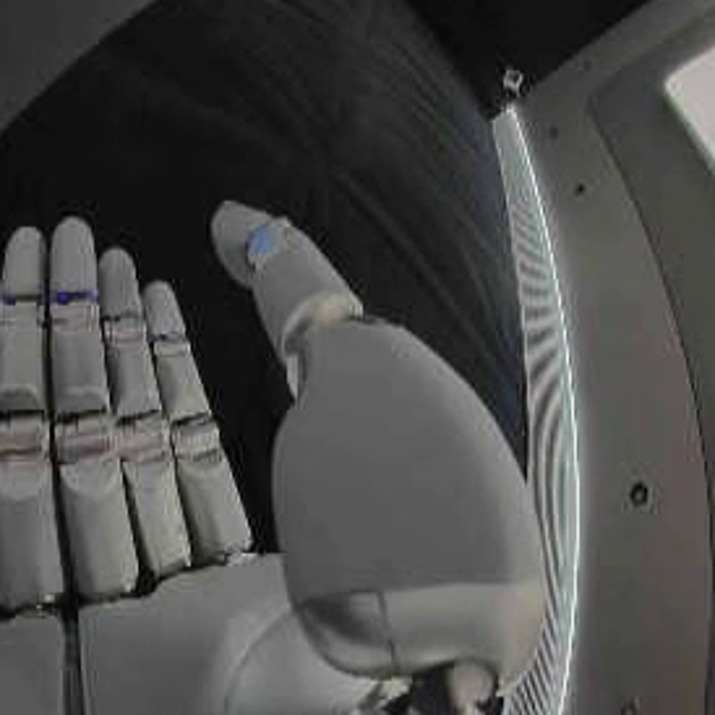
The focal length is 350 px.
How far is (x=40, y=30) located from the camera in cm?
15.8

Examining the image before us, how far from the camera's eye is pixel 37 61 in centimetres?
17.6

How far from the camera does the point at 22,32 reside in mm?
138

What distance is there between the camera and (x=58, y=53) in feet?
0.655

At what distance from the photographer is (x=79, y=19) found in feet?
0.659

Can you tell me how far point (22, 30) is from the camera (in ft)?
0.449

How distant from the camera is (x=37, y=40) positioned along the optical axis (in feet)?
0.528
